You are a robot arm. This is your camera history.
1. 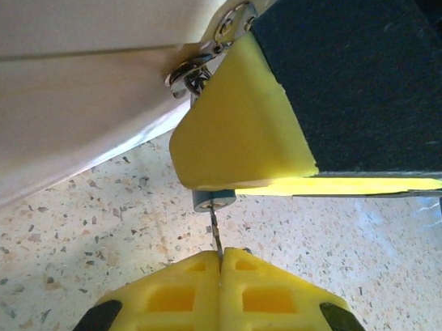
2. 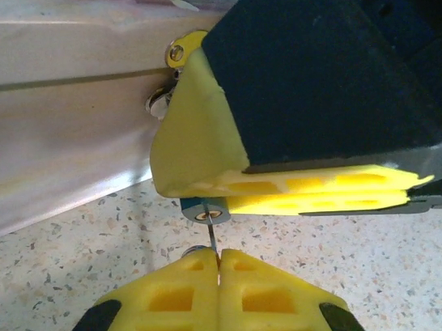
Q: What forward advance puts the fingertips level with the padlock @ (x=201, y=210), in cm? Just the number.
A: 0.8
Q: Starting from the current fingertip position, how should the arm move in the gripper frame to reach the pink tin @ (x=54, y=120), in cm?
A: left: 4.7, up: 4.1, forward: 1.4
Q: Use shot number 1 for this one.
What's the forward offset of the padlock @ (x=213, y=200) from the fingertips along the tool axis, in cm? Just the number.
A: 0.8
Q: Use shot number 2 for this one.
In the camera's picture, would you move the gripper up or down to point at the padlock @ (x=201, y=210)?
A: up
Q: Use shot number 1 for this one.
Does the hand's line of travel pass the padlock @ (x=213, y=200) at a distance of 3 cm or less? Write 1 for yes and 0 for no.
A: 1
